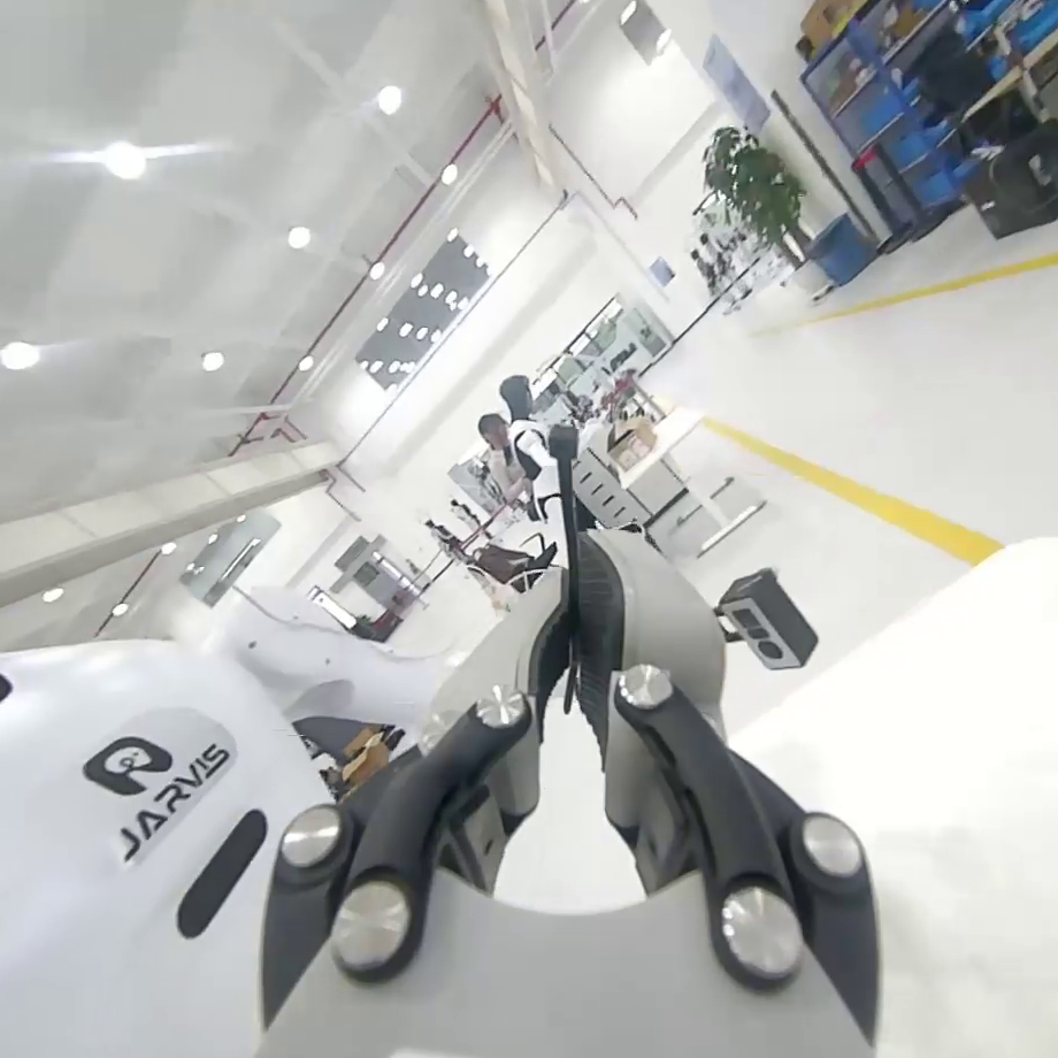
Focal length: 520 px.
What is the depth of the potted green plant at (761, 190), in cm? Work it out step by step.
True span ~ 123.2 cm
Endpoints: (712, 138), (809, 240)
Span in pixels = sqrt((809 - 712)**2 + (240 - 138)**2) = 141 px
Depth = focal length * true span / span in pixels = 520 * 123.2 / 141 = 454.4 cm
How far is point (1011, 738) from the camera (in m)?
0.51
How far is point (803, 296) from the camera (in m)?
5.23
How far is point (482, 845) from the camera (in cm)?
8.2
